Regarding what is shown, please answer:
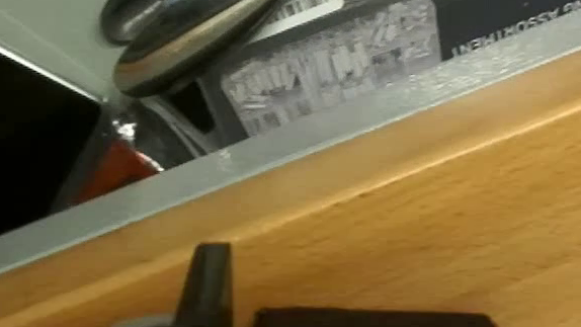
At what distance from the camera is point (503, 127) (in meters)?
0.238

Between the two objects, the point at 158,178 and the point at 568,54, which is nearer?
the point at 568,54

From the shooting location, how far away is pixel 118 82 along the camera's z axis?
31.9 cm

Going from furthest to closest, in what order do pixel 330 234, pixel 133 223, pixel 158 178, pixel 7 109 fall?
pixel 7 109
pixel 158 178
pixel 133 223
pixel 330 234

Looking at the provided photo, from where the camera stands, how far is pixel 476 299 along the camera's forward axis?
26.0 cm

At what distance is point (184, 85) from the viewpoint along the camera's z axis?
0.340 m

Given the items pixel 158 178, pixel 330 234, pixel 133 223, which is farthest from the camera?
pixel 158 178

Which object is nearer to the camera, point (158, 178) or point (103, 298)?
point (103, 298)

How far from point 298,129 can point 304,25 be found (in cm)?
6.5

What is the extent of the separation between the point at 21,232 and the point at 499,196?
19.3 centimetres

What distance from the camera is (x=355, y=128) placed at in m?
0.278

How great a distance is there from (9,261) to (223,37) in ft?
0.415

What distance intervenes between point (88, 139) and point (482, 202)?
0.635 ft

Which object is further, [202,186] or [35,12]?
[35,12]

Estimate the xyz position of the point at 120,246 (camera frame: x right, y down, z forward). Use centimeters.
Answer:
(-6.0, 2.9, 26.2)

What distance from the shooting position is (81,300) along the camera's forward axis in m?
0.244

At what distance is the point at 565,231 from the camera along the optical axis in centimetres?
25.3

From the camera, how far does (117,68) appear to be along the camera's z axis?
32.0cm

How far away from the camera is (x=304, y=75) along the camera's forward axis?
34.9cm

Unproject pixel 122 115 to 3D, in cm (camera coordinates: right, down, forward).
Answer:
(-7.8, -2.2, 34.7)

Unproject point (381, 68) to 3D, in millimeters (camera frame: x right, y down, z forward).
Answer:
(43, -45, 352)

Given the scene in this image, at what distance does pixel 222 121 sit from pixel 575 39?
0.161m

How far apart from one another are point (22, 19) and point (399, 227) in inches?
8.55
